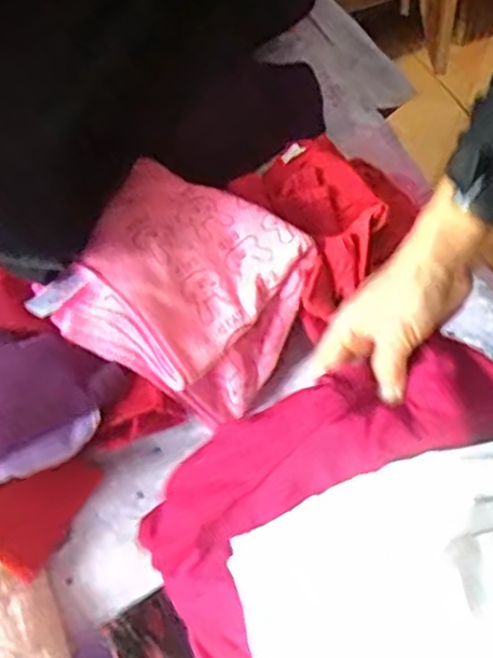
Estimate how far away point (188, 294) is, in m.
0.556
